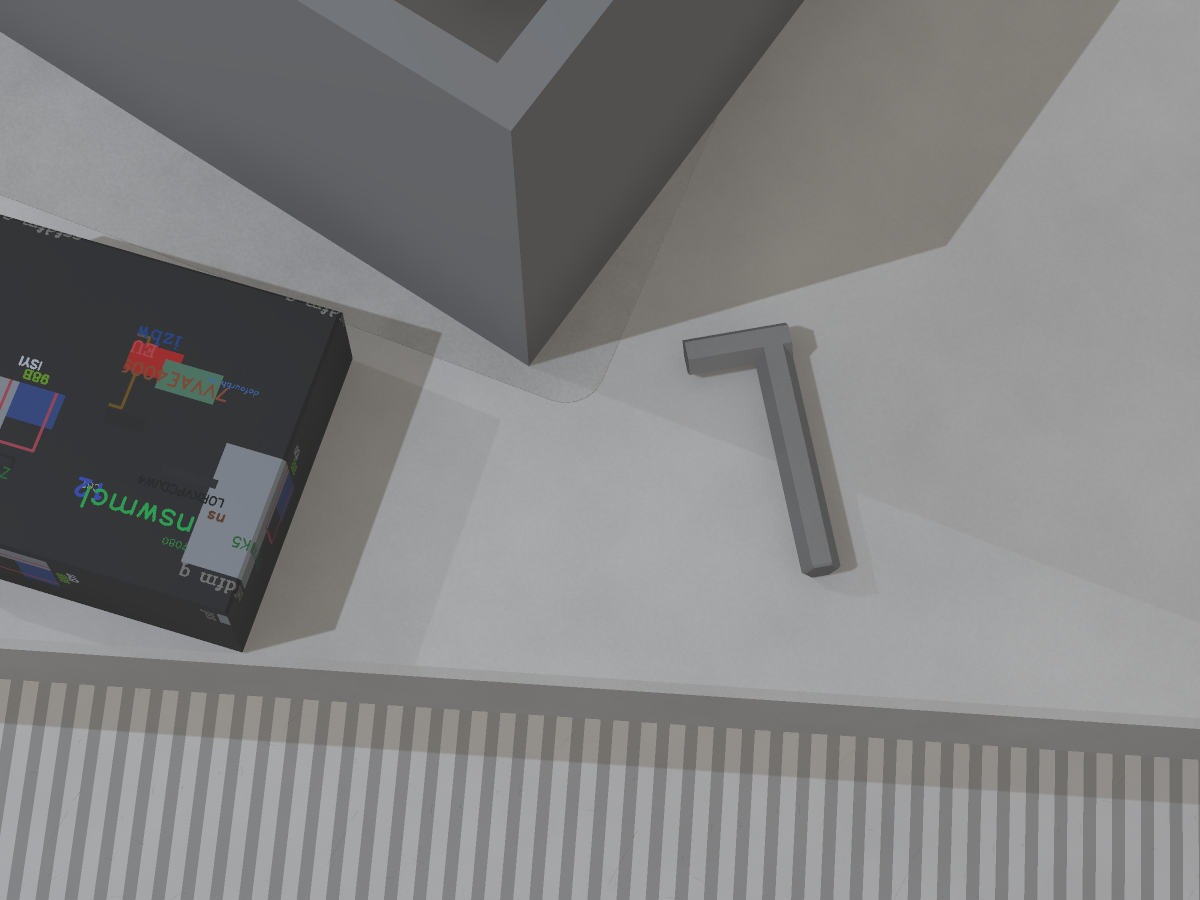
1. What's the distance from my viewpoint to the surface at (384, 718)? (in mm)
approx. 1616 mm
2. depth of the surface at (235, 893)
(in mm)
approx. 1579 mm
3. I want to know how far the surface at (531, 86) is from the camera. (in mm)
approx. 562 mm
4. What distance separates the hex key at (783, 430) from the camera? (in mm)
approx. 655 mm
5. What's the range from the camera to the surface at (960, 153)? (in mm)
approx. 690 mm
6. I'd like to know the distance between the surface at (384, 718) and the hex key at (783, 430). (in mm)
approx. 988 mm
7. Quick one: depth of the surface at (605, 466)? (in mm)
approx. 661 mm
